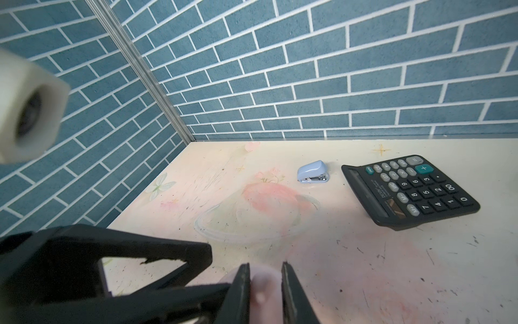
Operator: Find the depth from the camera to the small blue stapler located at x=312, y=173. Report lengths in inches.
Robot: 14.3
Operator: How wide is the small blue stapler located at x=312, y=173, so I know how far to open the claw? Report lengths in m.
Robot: 0.058
